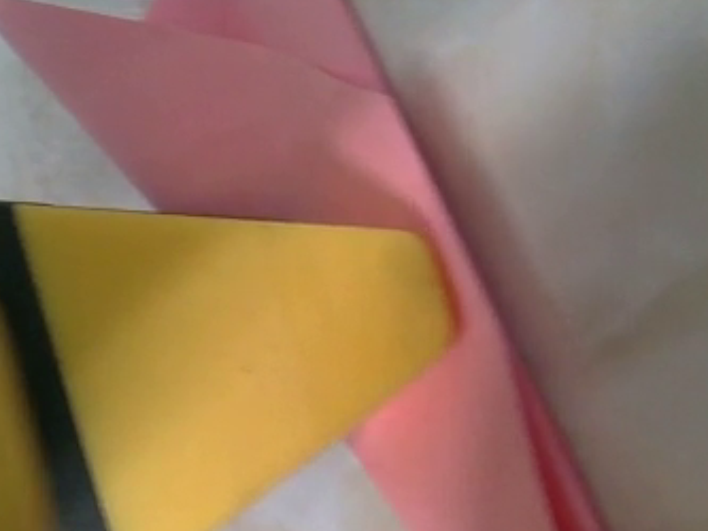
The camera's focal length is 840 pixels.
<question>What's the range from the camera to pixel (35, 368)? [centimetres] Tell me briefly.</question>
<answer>From the lens, pixel (35, 368) is about 11.0 cm away.</answer>
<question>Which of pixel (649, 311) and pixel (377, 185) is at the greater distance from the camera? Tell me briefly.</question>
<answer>Of pixel (649, 311) and pixel (377, 185), the more distant from the viewpoint is pixel (377, 185).</answer>
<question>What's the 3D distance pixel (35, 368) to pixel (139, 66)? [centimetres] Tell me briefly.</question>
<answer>The estimated distance from pixel (139, 66) to pixel (35, 368) is 5.5 cm.</answer>
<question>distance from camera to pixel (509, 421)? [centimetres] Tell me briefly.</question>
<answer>Seen from the camera, pixel (509, 421) lies at a depth of 10.1 cm.</answer>
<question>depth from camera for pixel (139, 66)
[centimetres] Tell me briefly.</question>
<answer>Seen from the camera, pixel (139, 66) lies at a depth of 13.9 cm.</answer>
